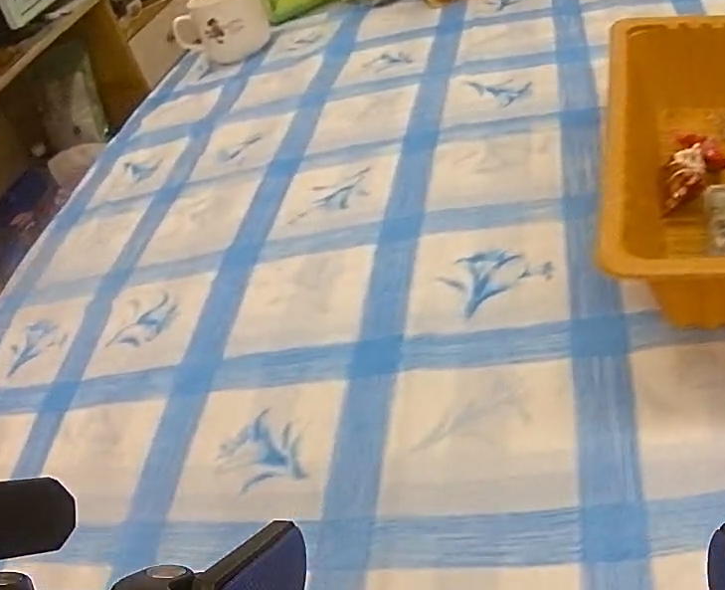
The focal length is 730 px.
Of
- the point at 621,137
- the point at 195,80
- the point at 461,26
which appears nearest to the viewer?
the point at 621,137

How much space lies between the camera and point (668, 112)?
19.42 inches

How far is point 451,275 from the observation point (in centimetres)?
44.0

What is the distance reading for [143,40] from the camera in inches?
57.91

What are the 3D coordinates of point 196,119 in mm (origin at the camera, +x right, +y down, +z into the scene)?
(-176, -181, 750)

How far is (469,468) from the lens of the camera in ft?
1.10

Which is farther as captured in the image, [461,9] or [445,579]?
[461,9]

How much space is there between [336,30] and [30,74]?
988 millimetres

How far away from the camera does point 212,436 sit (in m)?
0.41

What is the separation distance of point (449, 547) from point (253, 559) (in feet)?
0.71

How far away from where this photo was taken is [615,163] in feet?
1.19

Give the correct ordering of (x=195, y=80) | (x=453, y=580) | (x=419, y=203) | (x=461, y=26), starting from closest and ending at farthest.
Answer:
(x=453, y=580) < (x=419, y=203) < (x=461, y=26) < (x=195, y=80)

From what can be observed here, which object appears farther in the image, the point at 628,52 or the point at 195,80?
the point at 195,80

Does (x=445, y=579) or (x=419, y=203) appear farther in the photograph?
(x=419, y=203)

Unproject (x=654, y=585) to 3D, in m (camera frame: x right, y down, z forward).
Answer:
(0.113, 0.116, 0.263)

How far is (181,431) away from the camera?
16.51 inches

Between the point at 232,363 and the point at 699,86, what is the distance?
1.214ft

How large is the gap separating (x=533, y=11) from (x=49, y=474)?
0.60 metres

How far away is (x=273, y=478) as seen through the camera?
1.218 feet

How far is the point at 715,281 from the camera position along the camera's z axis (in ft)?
0.95

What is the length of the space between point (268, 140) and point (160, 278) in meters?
0.18

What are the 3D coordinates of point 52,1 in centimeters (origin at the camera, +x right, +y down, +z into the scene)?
(-63.4, -57.8, 130.8)

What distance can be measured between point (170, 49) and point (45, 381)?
124.4 centimetres
